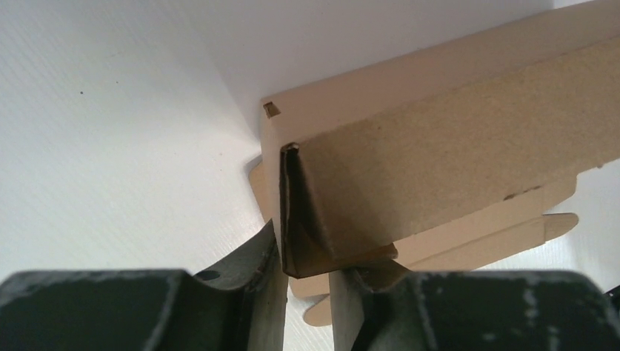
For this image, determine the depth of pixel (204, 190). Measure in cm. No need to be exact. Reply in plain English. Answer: Pixel (204, 190) lies at roughly 20 centimetres from the camera.
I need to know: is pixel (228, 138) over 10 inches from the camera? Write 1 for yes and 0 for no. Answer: 0
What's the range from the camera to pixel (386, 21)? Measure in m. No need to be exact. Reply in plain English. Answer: From the viewpoint of this photo, pixel (386, 21) is 0.18 metres away.
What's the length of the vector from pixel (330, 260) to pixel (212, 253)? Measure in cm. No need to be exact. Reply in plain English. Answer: Measured point to point, pixel (330, 260) and pixel (212, 253) are 16 centimetres apart.
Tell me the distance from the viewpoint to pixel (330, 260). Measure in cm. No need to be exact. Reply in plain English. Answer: In this image, the depth of pixel (330, 260) is roughly 8 centimetres.
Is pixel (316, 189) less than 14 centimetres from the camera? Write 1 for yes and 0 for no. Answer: 1
